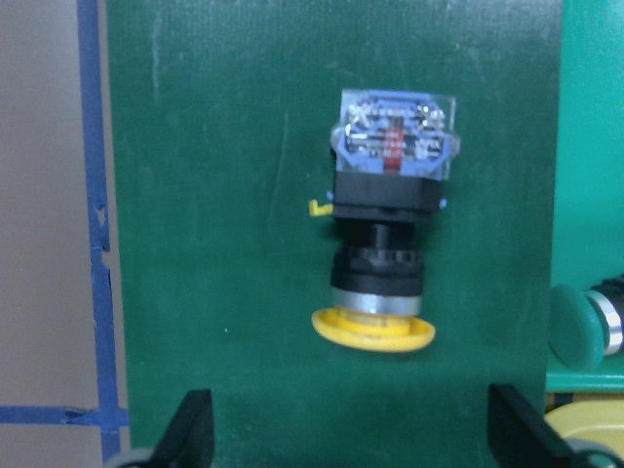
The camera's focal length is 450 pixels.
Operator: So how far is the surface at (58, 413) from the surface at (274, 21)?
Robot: 22.3 cm
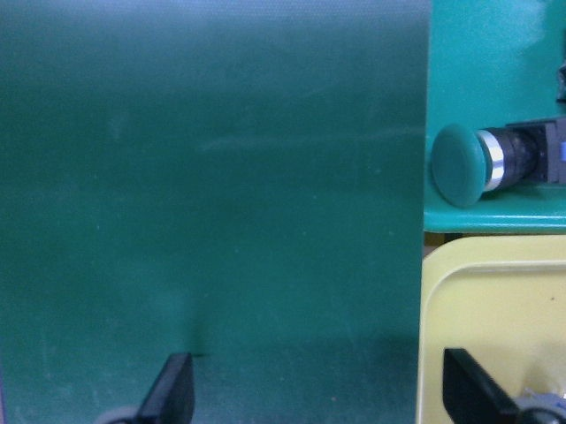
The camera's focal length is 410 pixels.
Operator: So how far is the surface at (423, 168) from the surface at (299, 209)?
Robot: 4.6 cm
